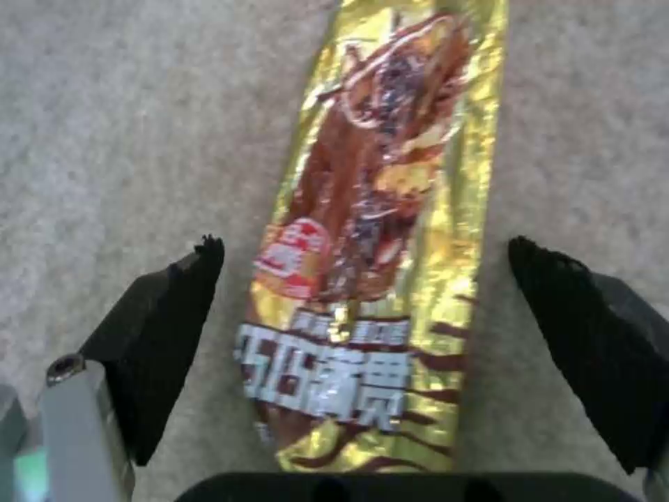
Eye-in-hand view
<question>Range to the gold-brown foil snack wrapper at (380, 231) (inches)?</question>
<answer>Estimated at 4.4 inches.</answer>
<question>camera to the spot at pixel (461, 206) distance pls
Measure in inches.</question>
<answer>4.2 inches.</answer>
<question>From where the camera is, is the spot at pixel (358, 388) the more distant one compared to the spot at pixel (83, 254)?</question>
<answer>No.</answer>
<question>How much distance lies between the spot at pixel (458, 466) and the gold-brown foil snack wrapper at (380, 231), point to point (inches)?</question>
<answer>Estimated: 2.4 inches.</answer>
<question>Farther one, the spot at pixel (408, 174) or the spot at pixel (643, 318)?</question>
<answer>My answer is the spot at pixel (408, 174).</answer>
